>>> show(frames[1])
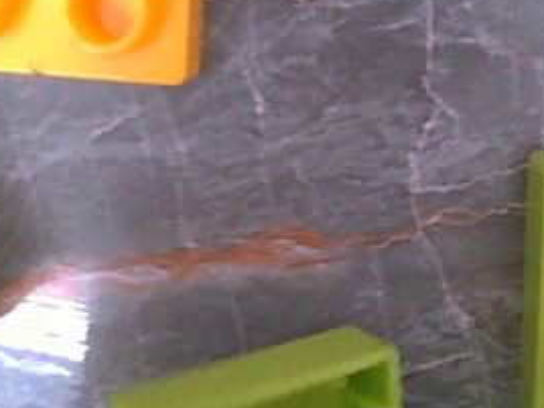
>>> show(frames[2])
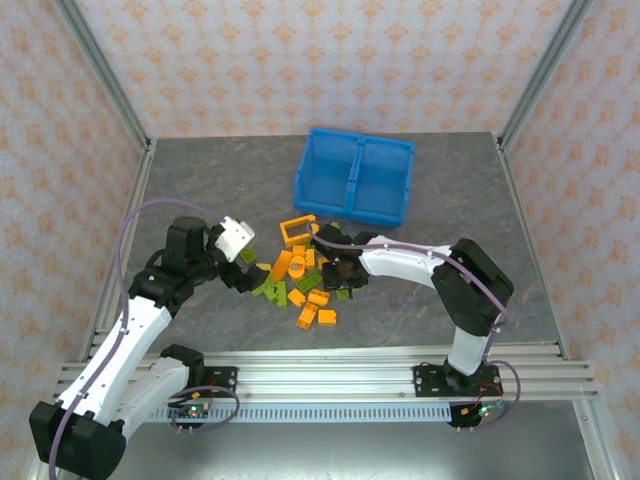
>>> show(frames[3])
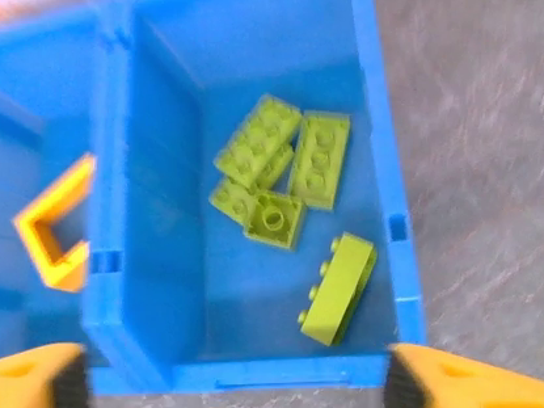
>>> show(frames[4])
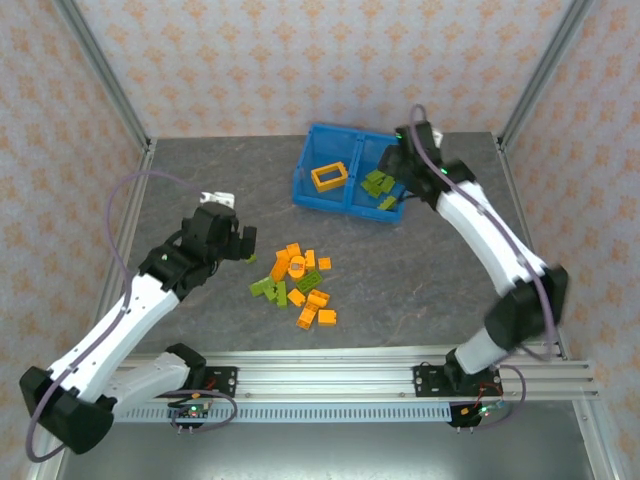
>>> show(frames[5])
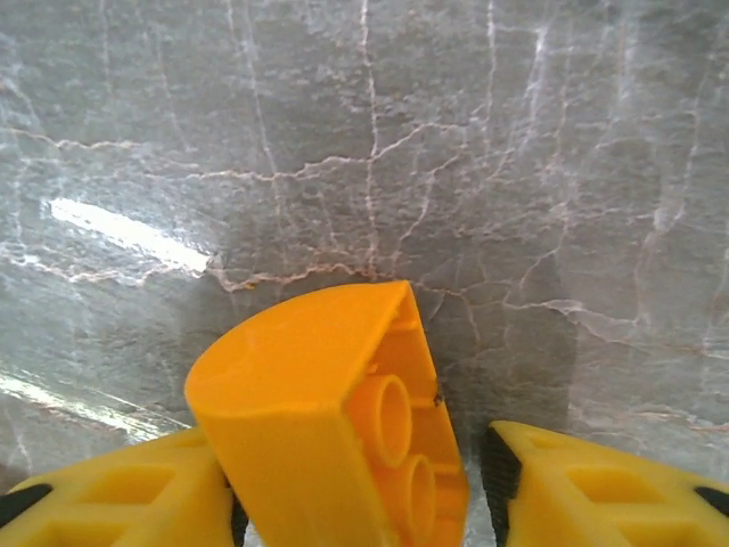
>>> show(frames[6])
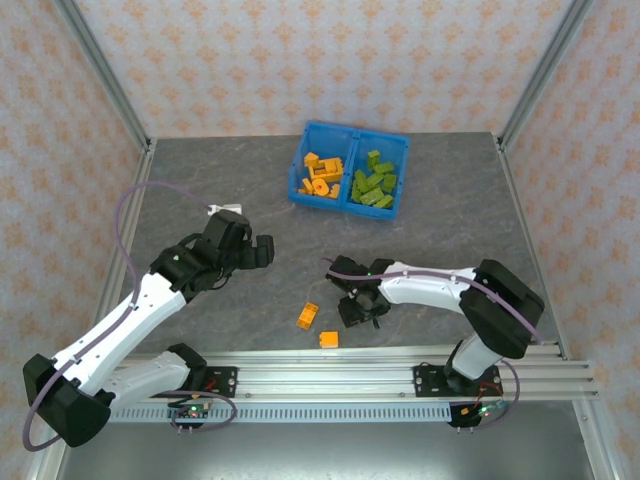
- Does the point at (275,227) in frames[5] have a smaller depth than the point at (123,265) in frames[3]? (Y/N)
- Y.
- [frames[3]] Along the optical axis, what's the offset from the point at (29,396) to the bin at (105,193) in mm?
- ~203 millimetres.
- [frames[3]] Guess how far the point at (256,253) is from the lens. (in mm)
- ~357 millimetres.
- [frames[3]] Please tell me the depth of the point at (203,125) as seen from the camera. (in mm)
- ~391 millimetres.
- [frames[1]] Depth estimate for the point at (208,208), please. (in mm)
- ~99 millimetres.
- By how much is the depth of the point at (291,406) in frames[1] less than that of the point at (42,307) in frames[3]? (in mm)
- 298 millimetres.
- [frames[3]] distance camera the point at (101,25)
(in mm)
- ~310 millimetres.
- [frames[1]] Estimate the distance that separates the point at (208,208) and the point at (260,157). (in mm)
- ~9 millimetres.
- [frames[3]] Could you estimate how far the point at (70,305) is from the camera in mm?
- ~383 millimetres.
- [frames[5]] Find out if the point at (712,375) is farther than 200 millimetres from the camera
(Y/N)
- N.
